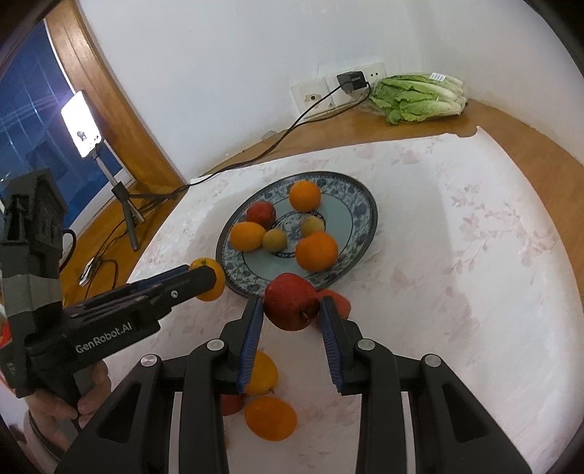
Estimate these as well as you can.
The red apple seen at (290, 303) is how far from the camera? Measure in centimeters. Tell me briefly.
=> 11.3 cm.
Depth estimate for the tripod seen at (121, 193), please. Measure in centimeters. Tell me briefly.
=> It's 38.8 cm away.
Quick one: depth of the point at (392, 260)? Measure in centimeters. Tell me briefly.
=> It's roughly 18.0 cm from the lens.
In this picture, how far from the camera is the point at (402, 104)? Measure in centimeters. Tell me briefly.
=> The camera is 32.7 cm from the point at (402, 104).
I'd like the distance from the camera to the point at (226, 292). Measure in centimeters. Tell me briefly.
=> 22.5 cm from the camera.
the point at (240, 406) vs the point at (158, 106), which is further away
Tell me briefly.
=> the point at (158, 106)
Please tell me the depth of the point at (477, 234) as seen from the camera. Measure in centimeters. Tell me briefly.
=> 15.3 cm, roughly.
